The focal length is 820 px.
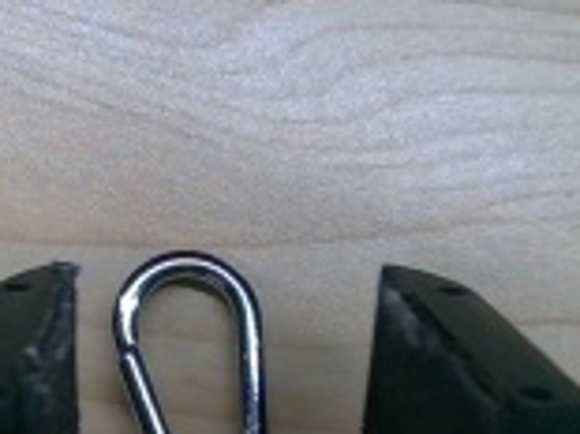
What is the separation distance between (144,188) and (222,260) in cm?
1.6

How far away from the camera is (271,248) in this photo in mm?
124

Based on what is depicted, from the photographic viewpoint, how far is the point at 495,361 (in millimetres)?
78

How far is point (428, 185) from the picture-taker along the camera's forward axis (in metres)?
0.130

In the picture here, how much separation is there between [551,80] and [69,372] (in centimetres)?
8.8

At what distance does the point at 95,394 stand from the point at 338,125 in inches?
2.17

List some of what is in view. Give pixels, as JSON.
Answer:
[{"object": "key ring", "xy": [192, 398]}]

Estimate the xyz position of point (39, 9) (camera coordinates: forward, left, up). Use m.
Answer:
(0.126, 0.039, 0.032)

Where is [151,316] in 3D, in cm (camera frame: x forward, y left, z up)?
(12.0, 2.1, -1.5)

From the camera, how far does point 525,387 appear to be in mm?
74

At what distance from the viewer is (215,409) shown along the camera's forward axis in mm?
118

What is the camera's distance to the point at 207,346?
12.0 centimetres

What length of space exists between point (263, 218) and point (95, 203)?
2.6cm

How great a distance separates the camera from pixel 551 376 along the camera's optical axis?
0.076 meters

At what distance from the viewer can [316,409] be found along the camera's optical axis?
12.1 centimetres
